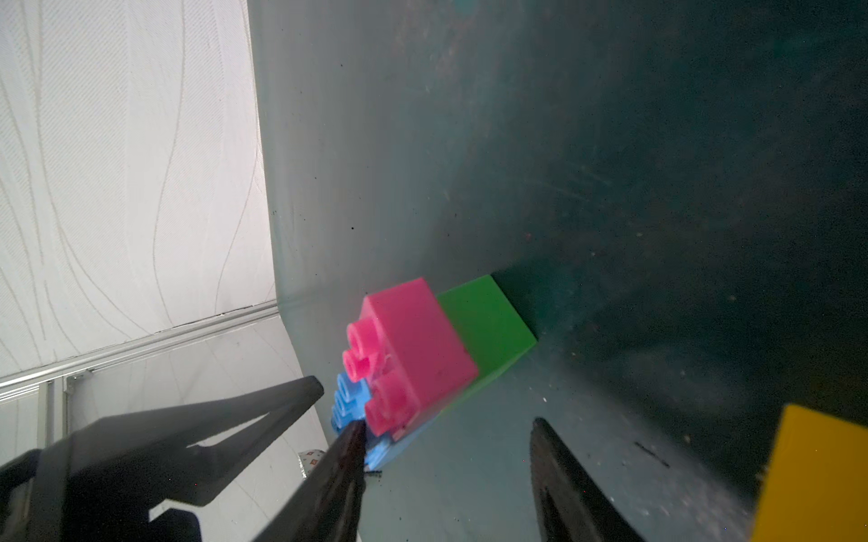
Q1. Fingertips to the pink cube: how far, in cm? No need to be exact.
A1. Approximately 3 centimeters.

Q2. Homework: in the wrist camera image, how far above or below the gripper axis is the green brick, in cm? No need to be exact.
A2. Jog 2 centimeters up.

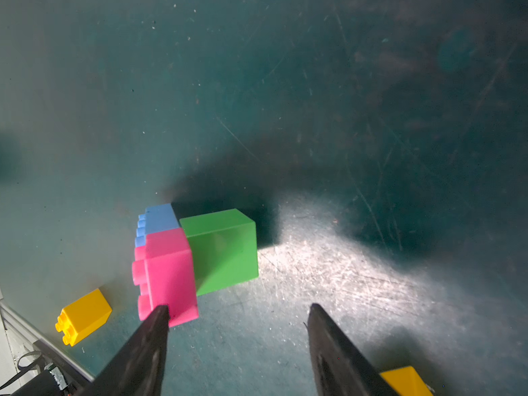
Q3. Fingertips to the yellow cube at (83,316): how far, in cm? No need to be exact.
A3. Approximately 24 centimeters.

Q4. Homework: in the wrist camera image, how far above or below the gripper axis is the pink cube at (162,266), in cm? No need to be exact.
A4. Jog 2 centimeters up.

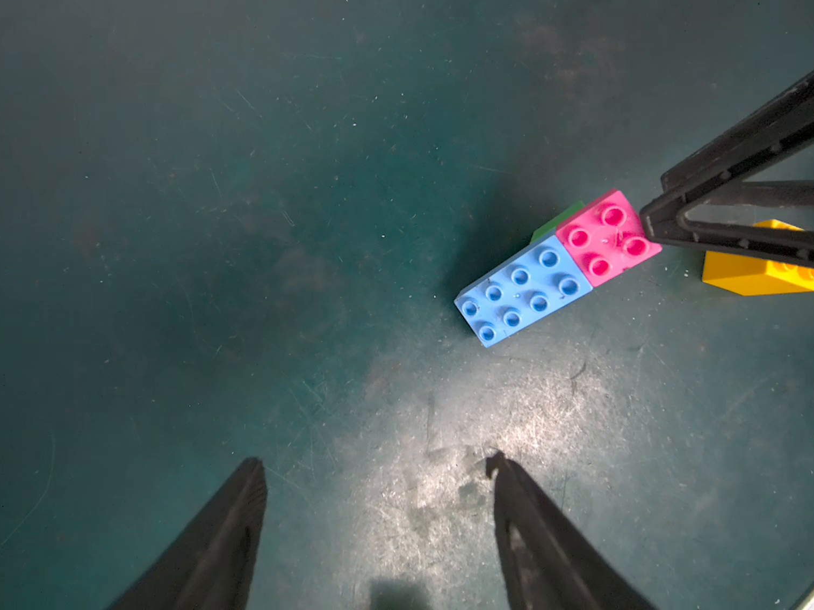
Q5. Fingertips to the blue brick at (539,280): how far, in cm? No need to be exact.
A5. Approximately 12 centimeters.

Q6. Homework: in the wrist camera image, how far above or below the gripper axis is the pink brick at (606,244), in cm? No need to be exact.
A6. Jog 3 centimeters up.

